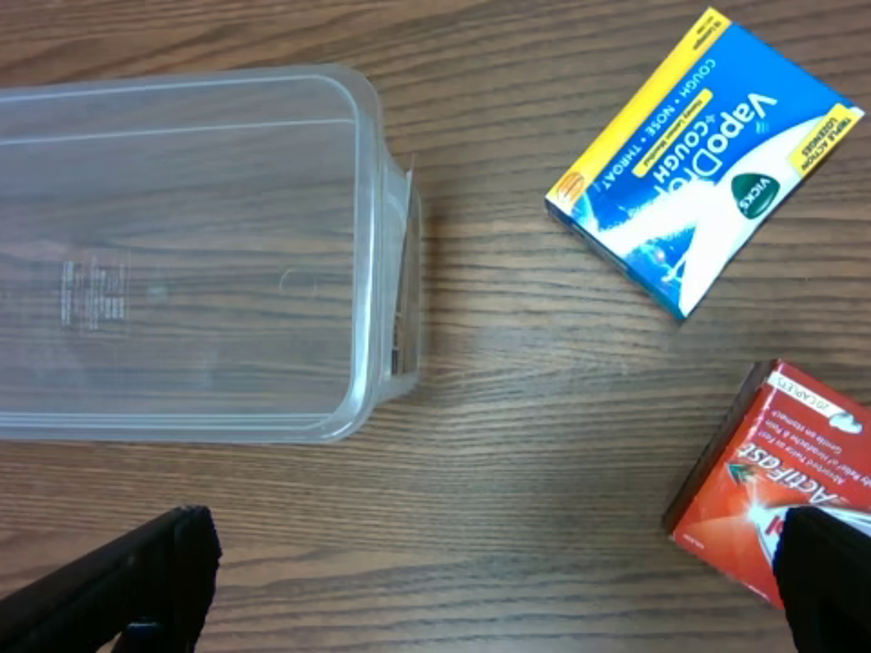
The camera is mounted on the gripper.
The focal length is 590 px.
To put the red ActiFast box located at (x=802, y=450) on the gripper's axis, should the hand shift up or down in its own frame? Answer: down
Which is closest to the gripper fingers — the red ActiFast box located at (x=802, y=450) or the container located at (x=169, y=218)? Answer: the red ActiFast box
